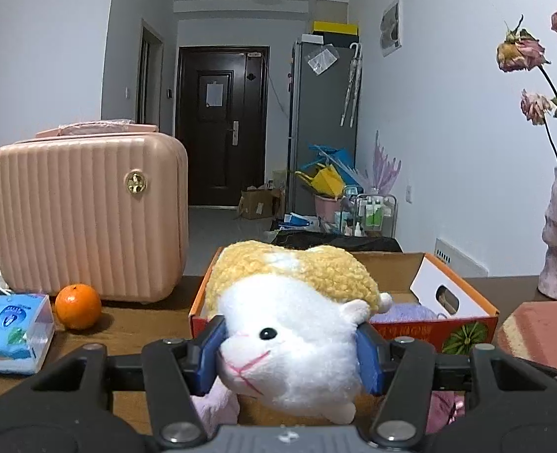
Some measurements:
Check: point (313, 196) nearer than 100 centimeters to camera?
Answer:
Nope.
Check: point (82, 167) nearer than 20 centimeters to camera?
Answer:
Nope.
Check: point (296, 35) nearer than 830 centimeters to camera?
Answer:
Yep.
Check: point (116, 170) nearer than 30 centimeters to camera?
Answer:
Nope.
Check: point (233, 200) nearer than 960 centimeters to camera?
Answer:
Yep.
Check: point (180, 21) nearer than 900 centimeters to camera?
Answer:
Yep.
